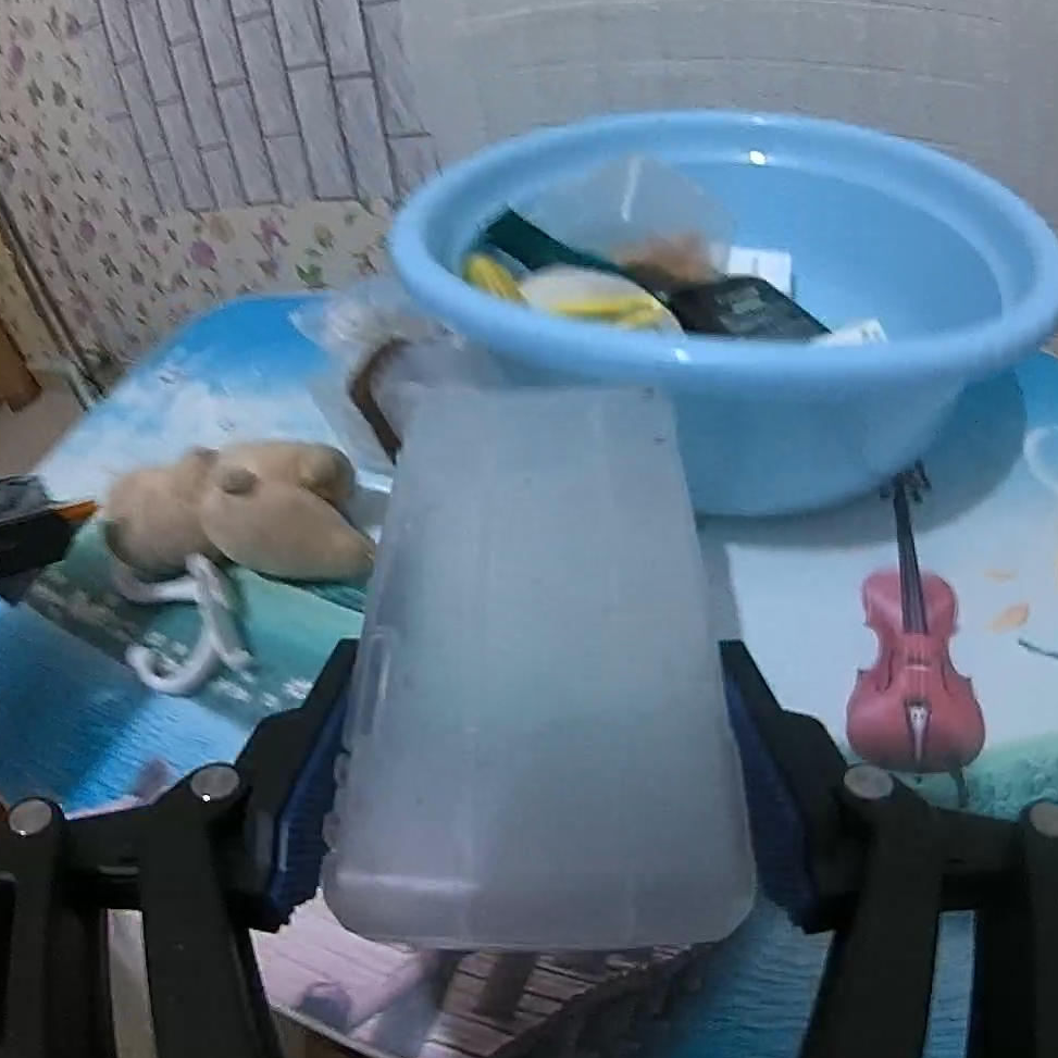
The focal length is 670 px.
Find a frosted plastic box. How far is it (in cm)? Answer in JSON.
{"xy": [539, 770], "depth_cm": 9.1}
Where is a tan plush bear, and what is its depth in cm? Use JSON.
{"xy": [262, 505], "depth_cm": 21.6}
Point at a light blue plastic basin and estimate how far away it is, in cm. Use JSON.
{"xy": [890, 231], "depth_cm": 27.6}
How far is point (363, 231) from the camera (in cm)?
92.5
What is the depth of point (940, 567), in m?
0.203
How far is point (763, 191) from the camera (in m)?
0.317
